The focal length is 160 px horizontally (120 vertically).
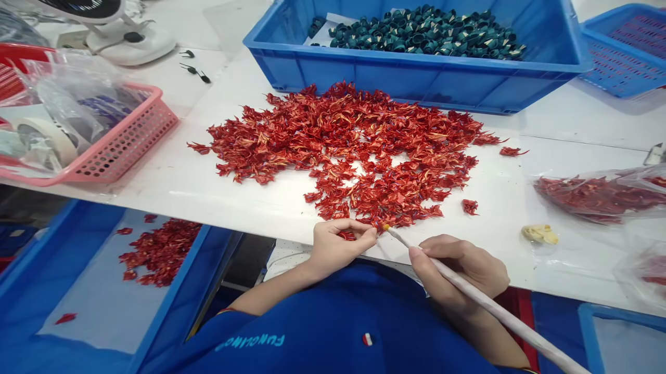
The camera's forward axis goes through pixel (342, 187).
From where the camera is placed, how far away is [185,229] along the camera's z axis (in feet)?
1.614

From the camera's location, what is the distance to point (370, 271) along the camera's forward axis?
12.58 inches

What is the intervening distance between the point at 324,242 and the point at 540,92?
53.3 centimetres

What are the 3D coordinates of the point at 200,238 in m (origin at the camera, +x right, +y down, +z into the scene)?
(-0.348, 0.165, 0.400)

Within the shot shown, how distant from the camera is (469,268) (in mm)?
135

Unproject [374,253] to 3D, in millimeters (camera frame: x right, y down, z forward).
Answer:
(54, 146, 273)

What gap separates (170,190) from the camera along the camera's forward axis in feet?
1.146

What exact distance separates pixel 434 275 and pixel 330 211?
18.3 centimetres

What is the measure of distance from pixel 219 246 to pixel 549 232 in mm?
721

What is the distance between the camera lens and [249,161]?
32.7 cm

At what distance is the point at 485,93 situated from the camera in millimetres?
334

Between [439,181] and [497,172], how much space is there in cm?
13.5

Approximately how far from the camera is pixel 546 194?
0.954 ft

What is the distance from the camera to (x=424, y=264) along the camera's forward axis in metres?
0.150

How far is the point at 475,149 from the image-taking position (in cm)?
34.2

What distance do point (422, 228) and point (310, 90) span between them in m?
0.461

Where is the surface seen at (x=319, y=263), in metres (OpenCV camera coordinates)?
(-0.028, 0.124, 0.201)

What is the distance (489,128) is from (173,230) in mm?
910
